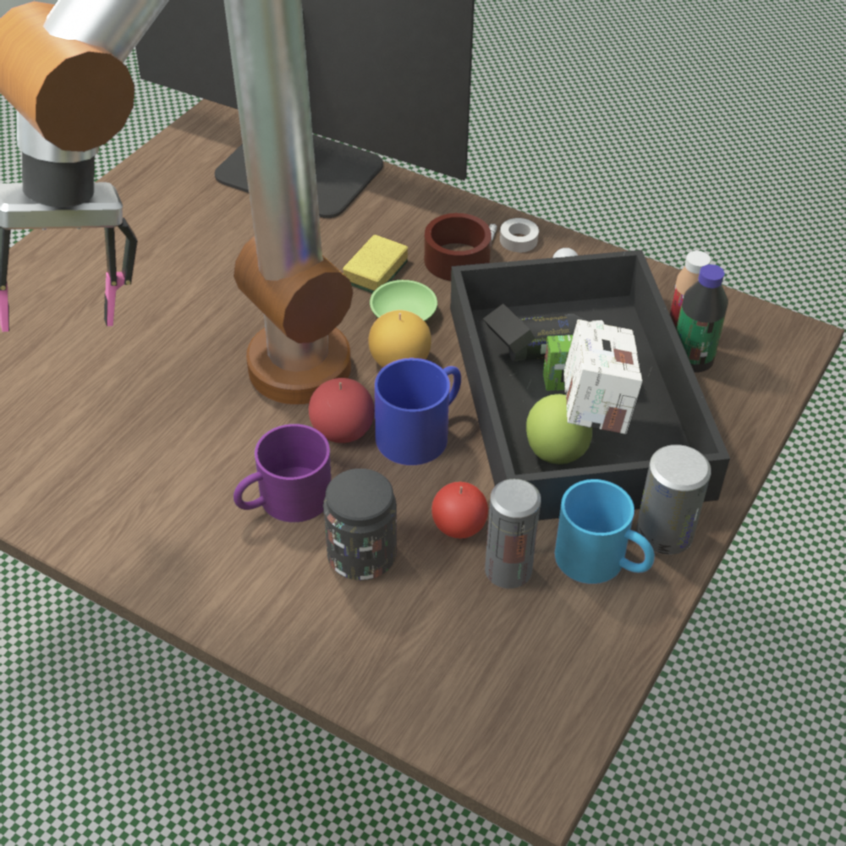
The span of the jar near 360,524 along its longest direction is 0.4 feet.
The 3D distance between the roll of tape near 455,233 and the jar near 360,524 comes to 2.0 feet.
